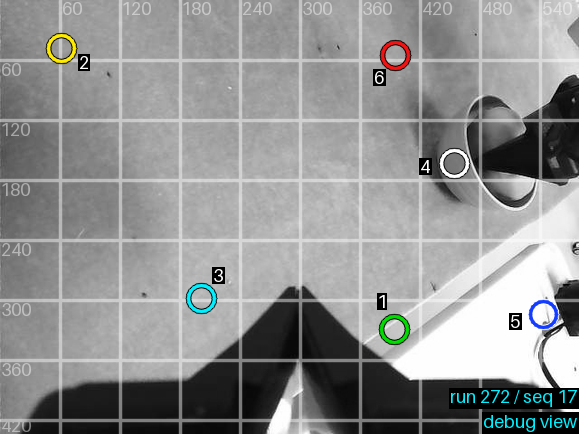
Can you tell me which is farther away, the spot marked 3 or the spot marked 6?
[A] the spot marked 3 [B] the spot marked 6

B

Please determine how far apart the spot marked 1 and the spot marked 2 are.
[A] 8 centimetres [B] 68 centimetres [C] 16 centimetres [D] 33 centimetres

D

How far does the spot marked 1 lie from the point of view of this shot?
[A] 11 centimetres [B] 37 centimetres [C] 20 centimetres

B

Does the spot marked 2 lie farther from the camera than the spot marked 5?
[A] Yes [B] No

B

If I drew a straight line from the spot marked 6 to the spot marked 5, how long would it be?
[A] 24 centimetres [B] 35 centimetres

B

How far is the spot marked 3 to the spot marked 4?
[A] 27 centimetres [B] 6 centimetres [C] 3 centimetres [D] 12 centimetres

A

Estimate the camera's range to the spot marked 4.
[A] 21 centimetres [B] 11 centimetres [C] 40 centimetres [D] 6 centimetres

C

